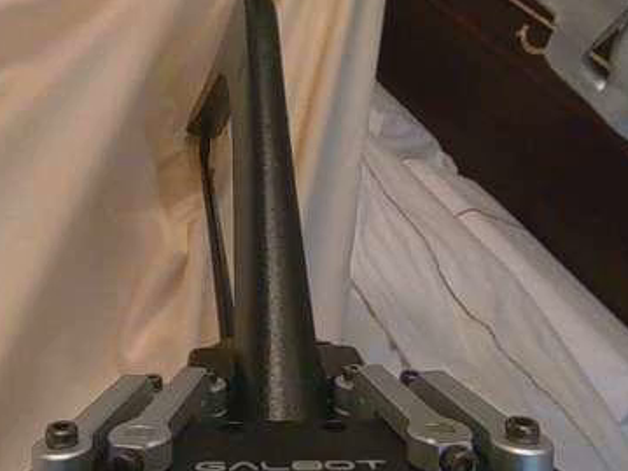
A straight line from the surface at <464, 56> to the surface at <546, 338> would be 1.26 m long.
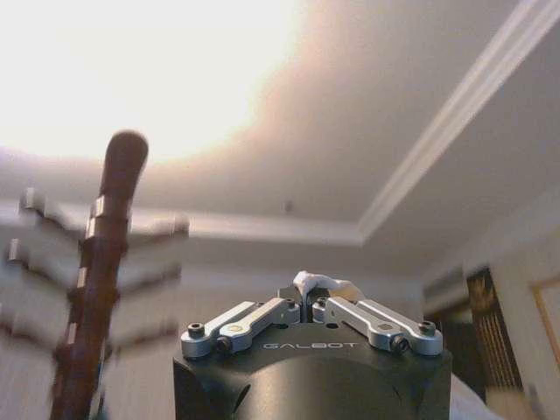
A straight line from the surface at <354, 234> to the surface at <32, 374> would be 2.89 m long.
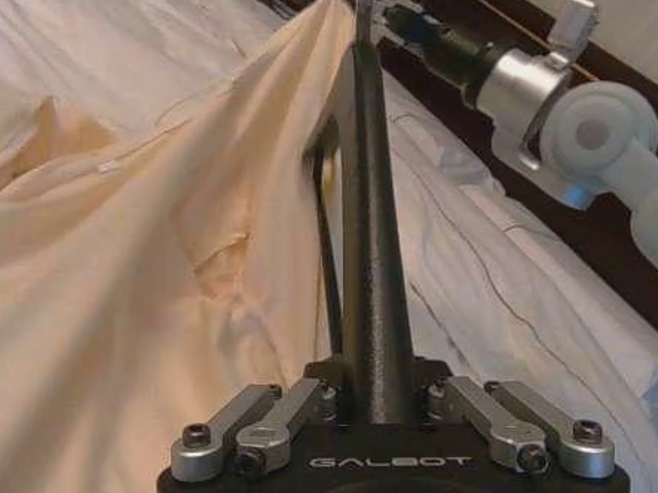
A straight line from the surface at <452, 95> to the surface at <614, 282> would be 0.92 m long.
